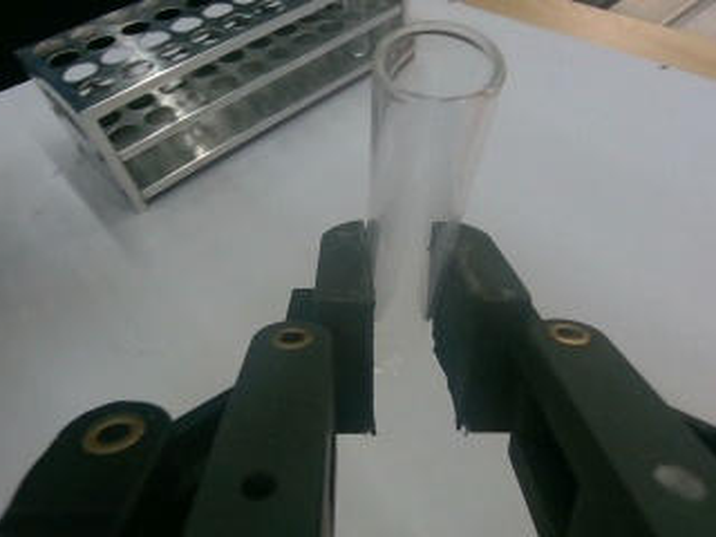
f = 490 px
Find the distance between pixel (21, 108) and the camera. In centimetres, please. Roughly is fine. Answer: About 40 cm.
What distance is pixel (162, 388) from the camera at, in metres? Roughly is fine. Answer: I'd say 0.23 m.
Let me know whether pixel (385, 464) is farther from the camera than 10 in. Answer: No.
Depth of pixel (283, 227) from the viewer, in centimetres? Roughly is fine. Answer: Somewhere near 29 cm.
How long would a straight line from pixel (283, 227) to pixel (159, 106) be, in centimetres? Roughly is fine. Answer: Around 10 cm, point to point.
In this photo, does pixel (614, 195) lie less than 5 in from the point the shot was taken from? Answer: No.
